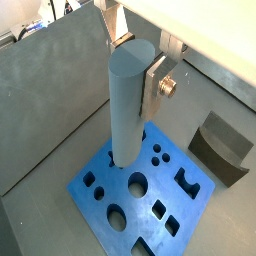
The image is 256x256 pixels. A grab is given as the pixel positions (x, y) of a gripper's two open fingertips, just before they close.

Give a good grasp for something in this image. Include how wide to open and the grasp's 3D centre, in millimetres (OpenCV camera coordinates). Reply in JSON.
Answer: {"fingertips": [[223, 154], [231, 188]], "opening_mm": 65, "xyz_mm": [238, 72, 361]}

